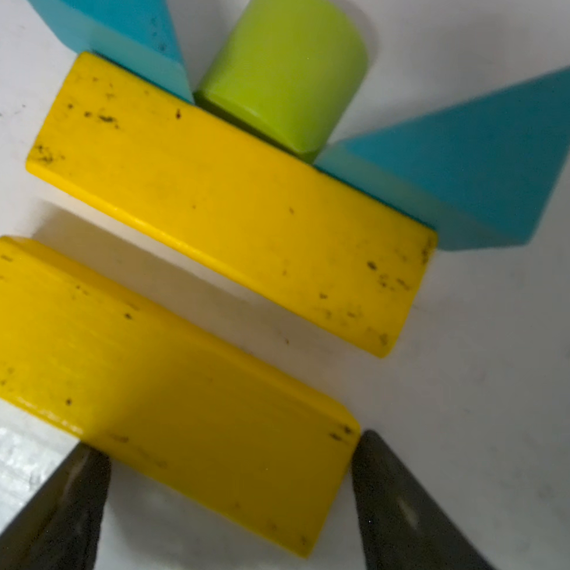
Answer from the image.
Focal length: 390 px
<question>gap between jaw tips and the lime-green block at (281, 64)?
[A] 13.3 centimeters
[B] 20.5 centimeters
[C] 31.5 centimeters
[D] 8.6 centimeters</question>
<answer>D</answer>
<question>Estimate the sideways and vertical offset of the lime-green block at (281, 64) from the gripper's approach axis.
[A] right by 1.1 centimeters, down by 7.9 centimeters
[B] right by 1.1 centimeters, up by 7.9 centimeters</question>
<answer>B</answer>
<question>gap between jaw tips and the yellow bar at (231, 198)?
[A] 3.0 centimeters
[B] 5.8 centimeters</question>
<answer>B</answer>
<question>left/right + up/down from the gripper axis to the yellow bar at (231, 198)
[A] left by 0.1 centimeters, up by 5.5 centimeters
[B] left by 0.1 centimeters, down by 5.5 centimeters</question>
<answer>A</answer>
